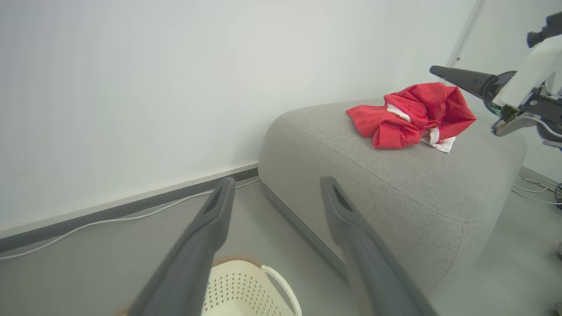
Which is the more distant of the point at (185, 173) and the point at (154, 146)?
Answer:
The point at (185, 173).
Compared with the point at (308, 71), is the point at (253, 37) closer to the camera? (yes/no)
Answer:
Yes.
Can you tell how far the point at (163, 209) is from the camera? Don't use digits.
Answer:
Seventy-two centimetres.
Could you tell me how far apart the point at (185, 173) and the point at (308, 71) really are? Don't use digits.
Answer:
Fifty-nine centimetres.
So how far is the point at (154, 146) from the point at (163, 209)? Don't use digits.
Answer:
Twenty-two centimetres.
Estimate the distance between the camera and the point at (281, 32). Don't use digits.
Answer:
Sixty-six centimetres.
